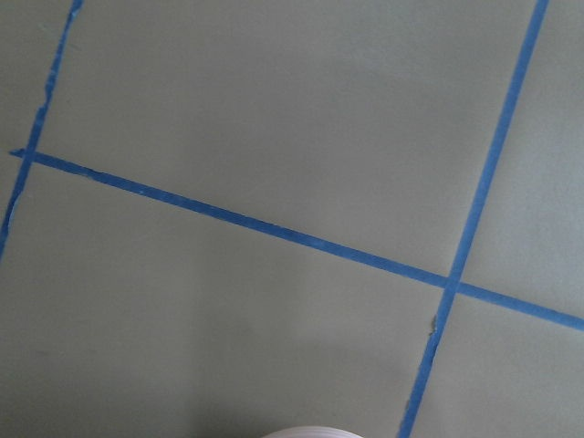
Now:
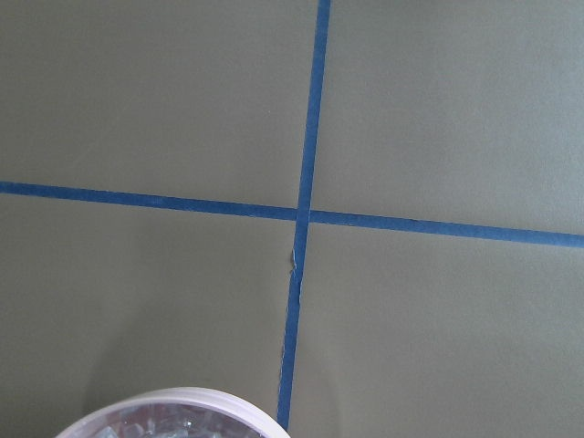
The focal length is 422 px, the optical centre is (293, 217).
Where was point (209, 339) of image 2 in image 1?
[342, 379]
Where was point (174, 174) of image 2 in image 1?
[339, 222]
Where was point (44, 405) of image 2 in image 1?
[181, 404]
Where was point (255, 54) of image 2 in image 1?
[437, 125]
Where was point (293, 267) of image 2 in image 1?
[433, 331]
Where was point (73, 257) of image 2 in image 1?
[231, 278]
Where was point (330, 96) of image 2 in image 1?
[501, 179]
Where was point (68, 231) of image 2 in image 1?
[232, 253]
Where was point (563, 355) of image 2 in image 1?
out of view
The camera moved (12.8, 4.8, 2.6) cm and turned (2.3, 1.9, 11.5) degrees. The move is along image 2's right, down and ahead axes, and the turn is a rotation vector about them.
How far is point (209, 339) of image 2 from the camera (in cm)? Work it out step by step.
In image 1: (342, 379)
Lens distortion: small
Without the rotation = (342, 379) rotated by (-2.3, -1.9, -11.5) degrees = (362, 386)
Shift in x = 362 - 209 = 153 px
Pixels from centre = 362 - 293 = 69 px
Depth = (focal length · move right - pixels from centre · move ahead) / shift = (422 · 12.8 - 69 · 2.6) / 153 = (5401.6 - 179.4) / 153 = 5222.2 / 153 = 34.1 cm
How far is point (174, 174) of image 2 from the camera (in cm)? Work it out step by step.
In image 1: (339, 222)
Lens distortion: small
Without the rotation = (339, 222) rotated by (-2.3, -1.9, -11.5) degrees = (327, 231)
Shift in x = 327 - 174 = 153 px
Pixels from centre = 327 - 293 = 34 px
Depth = (focal length · move right - pixels from centre · move ahead) / shift = (422 · 12.8 - 34 · 2.6) / 153 = (5401.6 - 88.4) / 153 = 5313.2 / 153 = 34.7 cm
